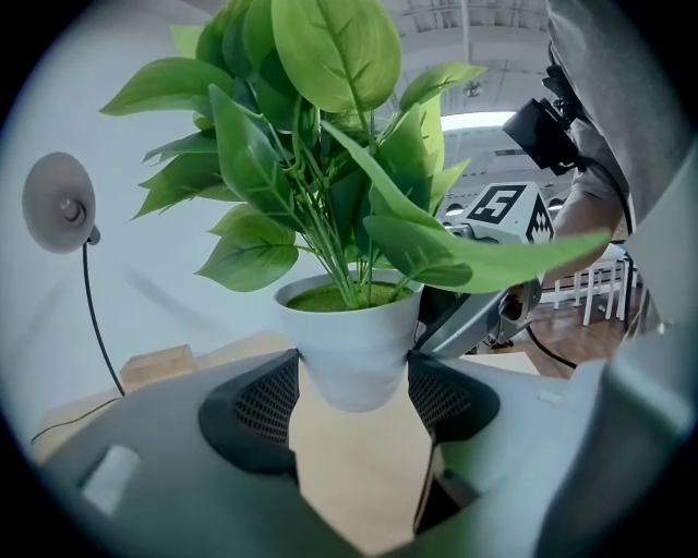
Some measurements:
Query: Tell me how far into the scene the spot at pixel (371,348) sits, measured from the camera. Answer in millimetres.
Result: About 70 mm
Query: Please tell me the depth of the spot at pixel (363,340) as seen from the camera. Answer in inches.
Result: About 2.7 in
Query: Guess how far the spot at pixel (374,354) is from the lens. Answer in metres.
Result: About 0.072 m
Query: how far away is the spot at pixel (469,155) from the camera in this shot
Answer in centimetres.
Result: About 214.7 cm
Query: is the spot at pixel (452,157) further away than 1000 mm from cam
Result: Yes
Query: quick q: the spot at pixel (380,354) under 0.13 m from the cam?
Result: Yes
